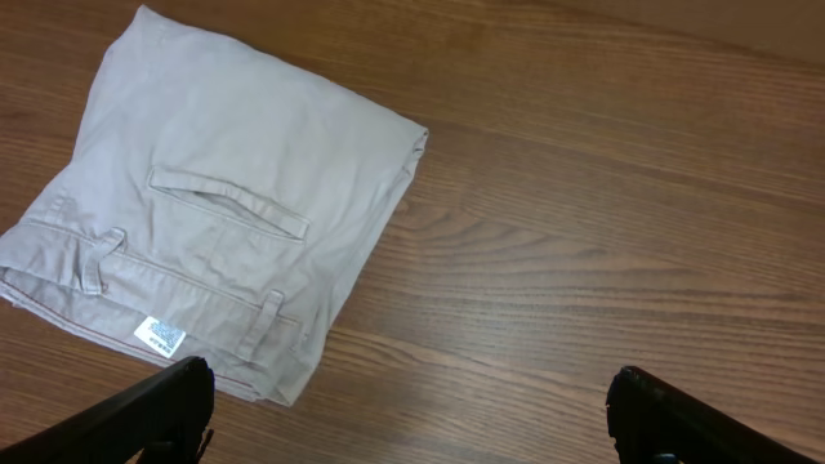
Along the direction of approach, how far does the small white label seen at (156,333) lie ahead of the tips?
18.5 centimetres

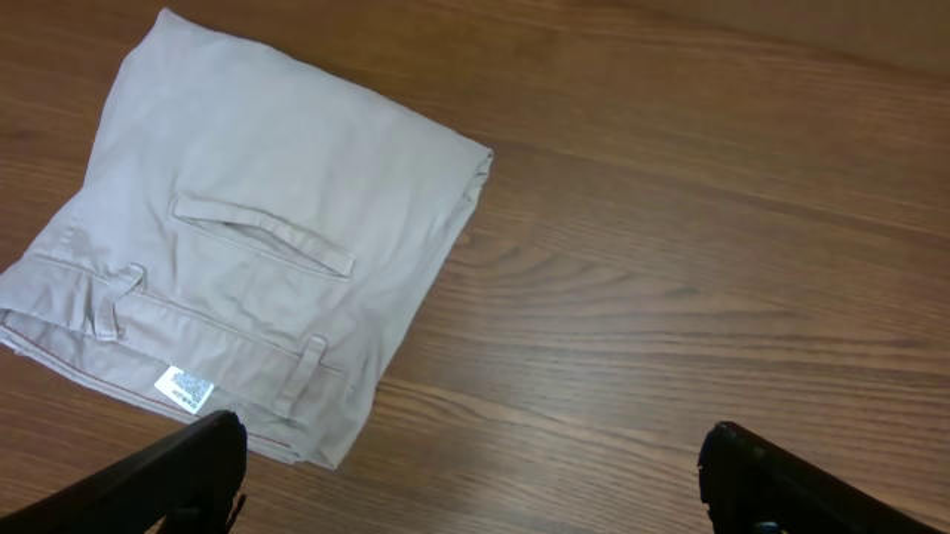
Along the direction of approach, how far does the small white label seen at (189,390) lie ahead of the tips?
18.3 centimetres

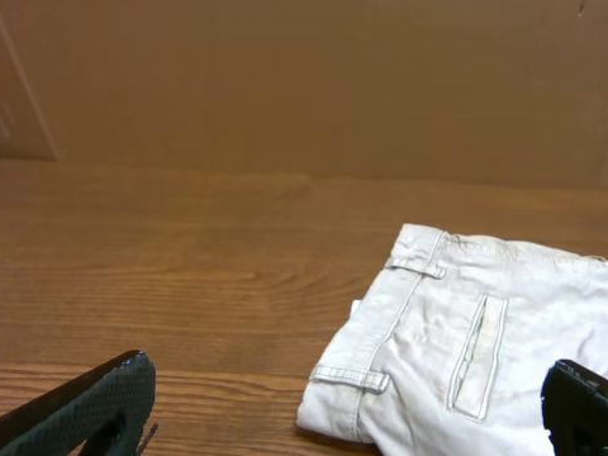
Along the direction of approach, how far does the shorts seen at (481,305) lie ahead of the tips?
19.6 centimetres

